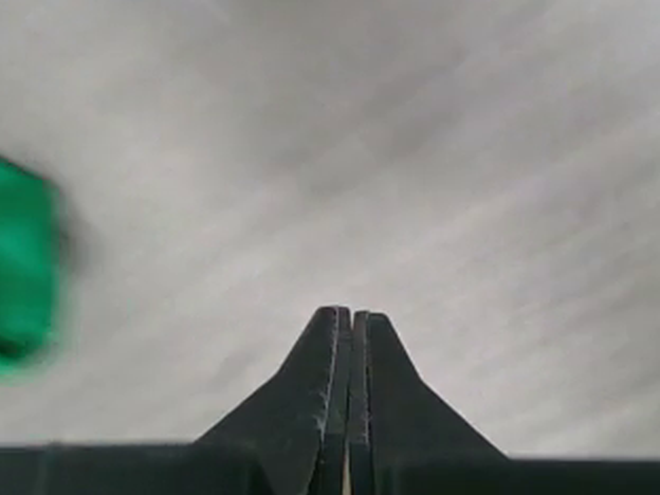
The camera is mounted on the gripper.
Prompt: Is the spot at <383, 375> or the spot at <208, 172> the nearer one?
Response: The spot at <383, 375> is closer to the camera.

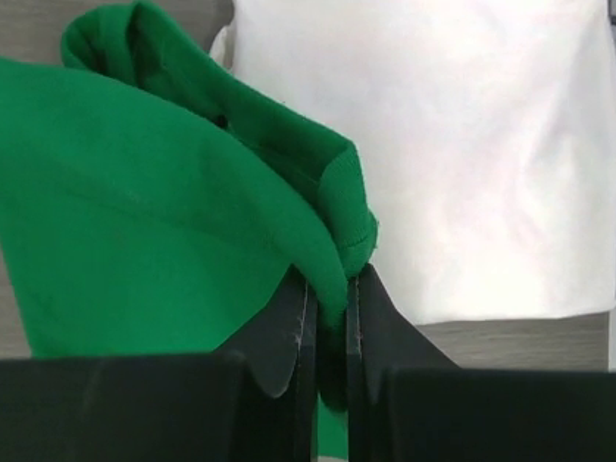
Prompt: Is the spot at <275, 293> or the spot at <471, 190> the nearer one?
Response: The spot at <275, 293> is closer to the camera.

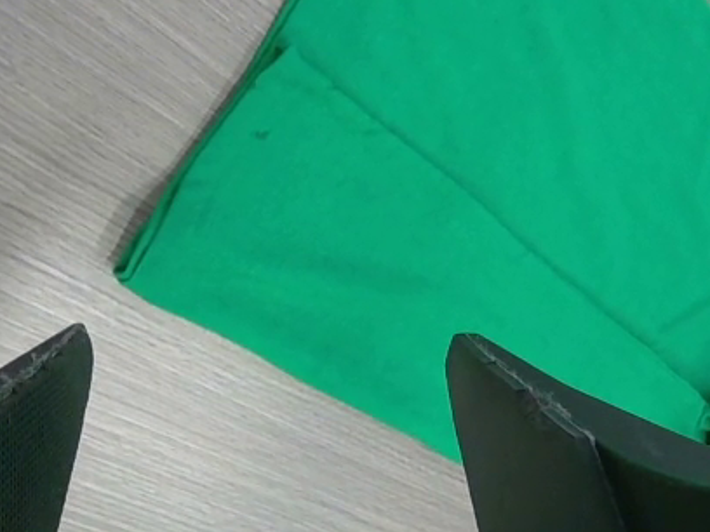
Prompt: Is the spot at <209, 385> or the spot at <40, 327> the nearer one?
Response: The spot at <40, 327> is closer to the camera.

